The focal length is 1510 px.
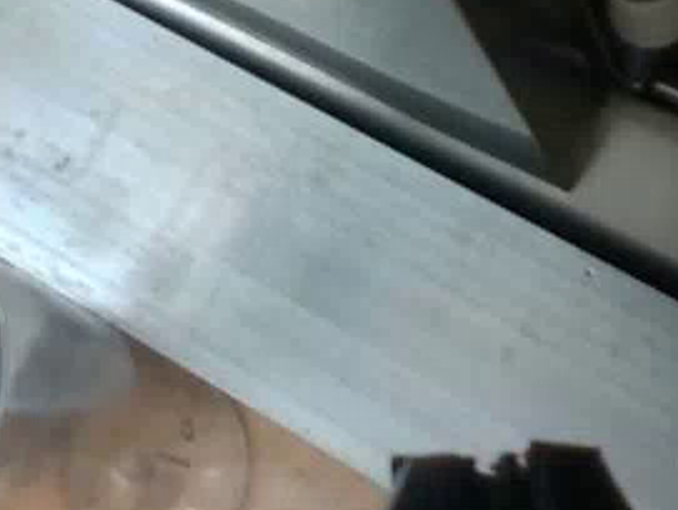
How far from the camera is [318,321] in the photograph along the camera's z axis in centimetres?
25.4

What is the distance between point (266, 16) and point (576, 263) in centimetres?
6.6

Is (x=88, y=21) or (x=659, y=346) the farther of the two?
(x=88, y=21)

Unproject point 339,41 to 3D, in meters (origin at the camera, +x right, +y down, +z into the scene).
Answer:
(0.000, -0.034, 0.240)

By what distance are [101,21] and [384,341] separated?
8.0 cm

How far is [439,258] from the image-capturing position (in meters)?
0.251

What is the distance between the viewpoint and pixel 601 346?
9.46 inches

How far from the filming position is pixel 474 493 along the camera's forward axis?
4.14 inches

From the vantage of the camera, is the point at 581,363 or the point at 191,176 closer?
the point at 581,363

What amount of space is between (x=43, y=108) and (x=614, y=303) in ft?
0.356

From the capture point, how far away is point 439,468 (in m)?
0.110

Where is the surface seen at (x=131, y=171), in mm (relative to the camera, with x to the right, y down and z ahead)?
(-36, -15, 269)

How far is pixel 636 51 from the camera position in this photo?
0.231 m

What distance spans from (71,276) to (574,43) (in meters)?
0.100

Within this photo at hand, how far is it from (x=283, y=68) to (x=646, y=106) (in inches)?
2.55

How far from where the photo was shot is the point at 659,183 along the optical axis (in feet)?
0.791

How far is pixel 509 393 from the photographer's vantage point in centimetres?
24.3

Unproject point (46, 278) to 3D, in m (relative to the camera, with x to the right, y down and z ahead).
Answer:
(-0.051, 0.004, 0.270)

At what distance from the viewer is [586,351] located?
9.48 inches

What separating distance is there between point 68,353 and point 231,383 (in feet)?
0.116

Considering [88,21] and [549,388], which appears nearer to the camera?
[549,388]
